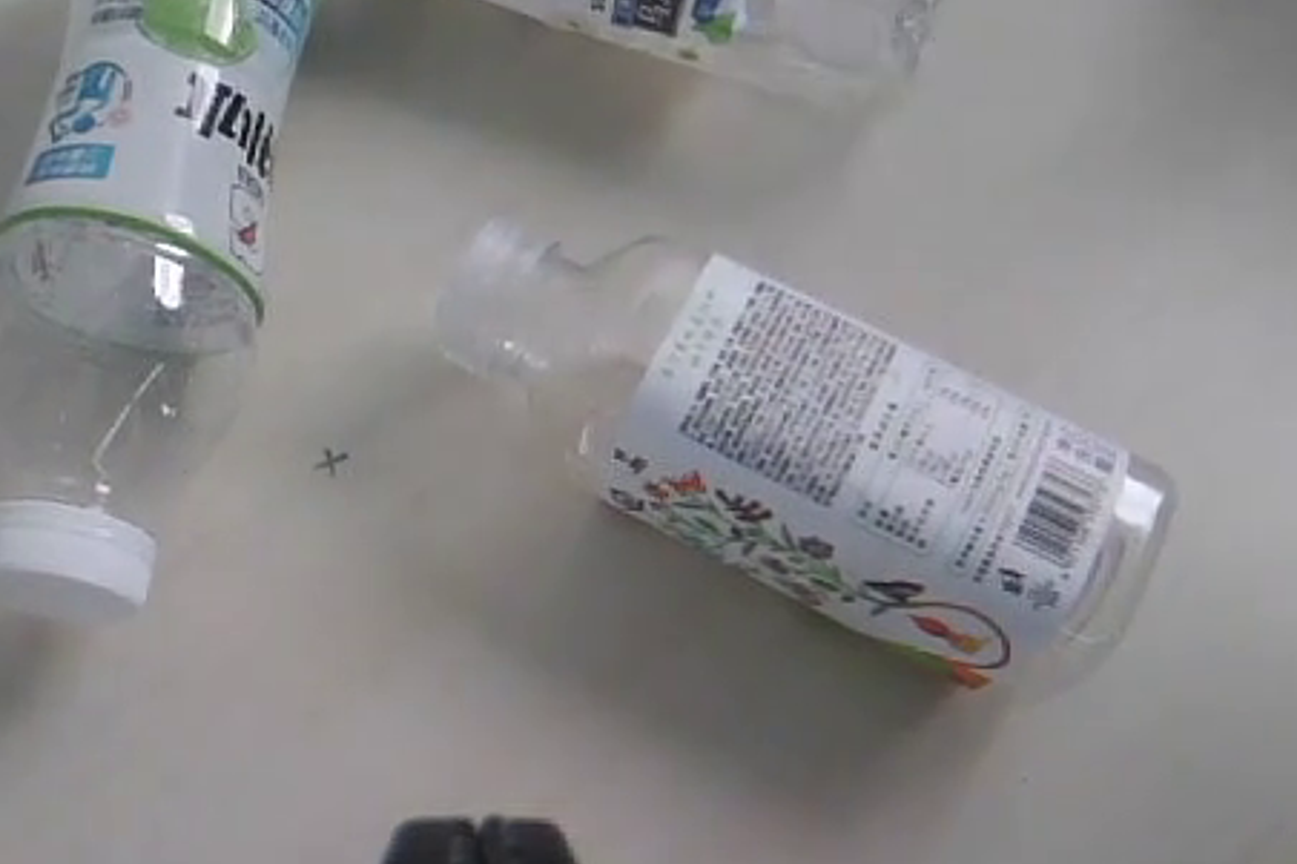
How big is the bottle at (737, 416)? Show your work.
Real size ~ 18.0 cm
Opposite edges: (452, 280), (1133, 607)
Size in pixels = sqrt((1133 - 452)**2 + (607 - 280)**2) = 755 px
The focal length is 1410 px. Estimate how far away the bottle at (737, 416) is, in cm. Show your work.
Depth = focal length * real size / size in pixels = 1410 * 18.0 / 755 = 33.6 cm
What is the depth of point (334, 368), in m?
0.400
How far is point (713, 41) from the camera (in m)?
0.404
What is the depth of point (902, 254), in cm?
42.1
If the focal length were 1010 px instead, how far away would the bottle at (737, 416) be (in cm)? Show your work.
Depth = focal length * real size / size in pixels = 1010 * 18.0 / 755 = 24.1 cm
